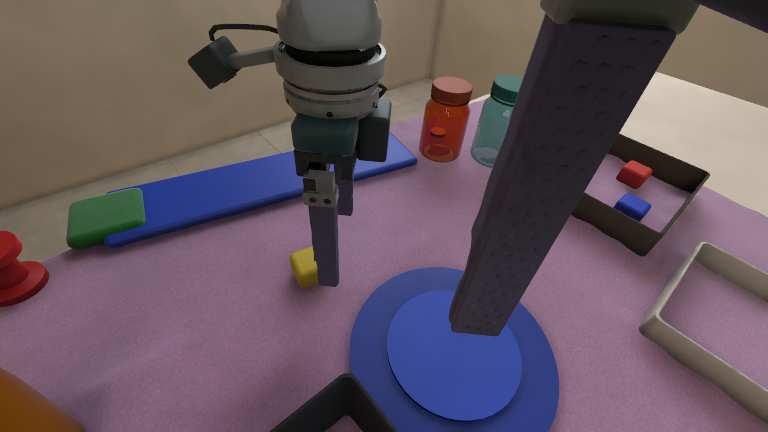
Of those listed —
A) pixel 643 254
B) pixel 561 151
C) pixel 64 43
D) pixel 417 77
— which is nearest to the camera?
pixel 561 151

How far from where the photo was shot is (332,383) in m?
0.227

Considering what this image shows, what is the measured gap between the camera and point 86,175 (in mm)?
1499

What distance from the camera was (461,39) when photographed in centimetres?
226.6

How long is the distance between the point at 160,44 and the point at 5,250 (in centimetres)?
142.9

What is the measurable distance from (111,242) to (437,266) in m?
0.352

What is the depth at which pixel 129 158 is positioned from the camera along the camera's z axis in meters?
1.572

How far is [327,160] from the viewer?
23.1 cm

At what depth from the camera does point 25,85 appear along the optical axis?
1.224 meters

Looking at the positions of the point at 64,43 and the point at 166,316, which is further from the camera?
the point at 64,43

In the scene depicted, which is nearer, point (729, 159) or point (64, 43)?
point (729, 159)

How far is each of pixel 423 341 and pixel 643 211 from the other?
0.342m

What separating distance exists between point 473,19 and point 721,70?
1.247 m

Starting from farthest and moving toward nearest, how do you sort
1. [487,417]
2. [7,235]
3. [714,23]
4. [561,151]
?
[714,23], [7,235], [487,417], [561,151]

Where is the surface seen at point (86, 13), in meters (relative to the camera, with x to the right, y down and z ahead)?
(-1.030, -0.701, 1.224)

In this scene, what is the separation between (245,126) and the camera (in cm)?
185.6

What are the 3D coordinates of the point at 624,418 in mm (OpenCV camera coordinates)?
(200, 169, 295)

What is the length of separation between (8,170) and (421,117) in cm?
161.7

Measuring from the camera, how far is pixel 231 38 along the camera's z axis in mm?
1574

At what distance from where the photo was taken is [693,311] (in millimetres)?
373

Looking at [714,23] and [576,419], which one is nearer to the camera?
[576,419]

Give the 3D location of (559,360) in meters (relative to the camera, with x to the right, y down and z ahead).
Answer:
(0.163, 0.134, 0.328)

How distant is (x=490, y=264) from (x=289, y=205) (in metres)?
0.387
